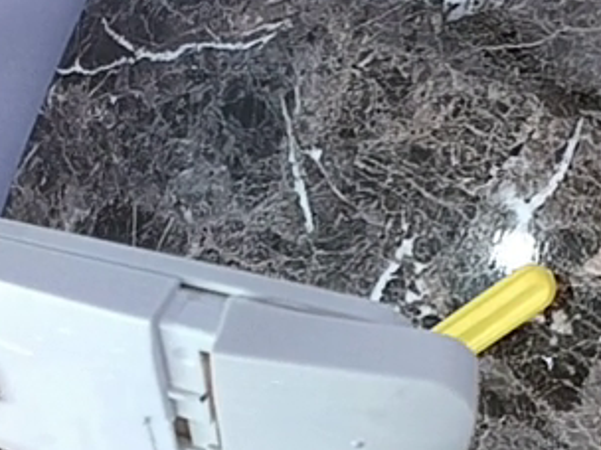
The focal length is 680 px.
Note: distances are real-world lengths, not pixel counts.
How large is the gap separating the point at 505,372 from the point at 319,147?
0.155 metres

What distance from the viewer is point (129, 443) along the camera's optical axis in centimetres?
11.0

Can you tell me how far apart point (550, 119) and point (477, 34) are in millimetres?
61

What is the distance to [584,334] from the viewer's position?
0.795ft

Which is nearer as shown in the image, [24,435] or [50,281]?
[50,281]

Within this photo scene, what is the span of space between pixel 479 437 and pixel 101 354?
0.203 metres

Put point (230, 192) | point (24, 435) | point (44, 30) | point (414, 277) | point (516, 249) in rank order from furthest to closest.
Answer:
point (44, 30), point (230, 192), point (414, 277), point (516, 249), point (24, 435)

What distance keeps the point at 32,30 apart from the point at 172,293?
0.591 meters

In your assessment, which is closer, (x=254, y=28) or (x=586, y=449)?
(x=586, y=449)

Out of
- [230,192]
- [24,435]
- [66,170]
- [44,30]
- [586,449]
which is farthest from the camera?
[44,30]

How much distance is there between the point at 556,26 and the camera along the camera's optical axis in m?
0.280

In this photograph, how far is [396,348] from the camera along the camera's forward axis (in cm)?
8.7

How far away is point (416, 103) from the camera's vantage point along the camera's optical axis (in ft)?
1.051

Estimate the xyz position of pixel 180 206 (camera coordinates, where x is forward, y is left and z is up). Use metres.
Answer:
(0.417, 0.074, 0.012)

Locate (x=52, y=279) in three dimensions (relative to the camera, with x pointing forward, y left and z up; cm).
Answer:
(9.8, 3.8, -0.8)

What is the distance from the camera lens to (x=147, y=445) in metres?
0.108

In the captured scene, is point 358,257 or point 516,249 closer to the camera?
point 516,249

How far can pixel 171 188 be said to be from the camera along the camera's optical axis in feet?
1.402

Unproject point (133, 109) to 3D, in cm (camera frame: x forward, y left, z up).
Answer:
(48.1, 12.2, 8.5)

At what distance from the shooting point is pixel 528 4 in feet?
0.957

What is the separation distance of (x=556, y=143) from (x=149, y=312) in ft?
0.728

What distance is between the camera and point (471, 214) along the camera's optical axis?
287 mm

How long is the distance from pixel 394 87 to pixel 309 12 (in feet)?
0.289
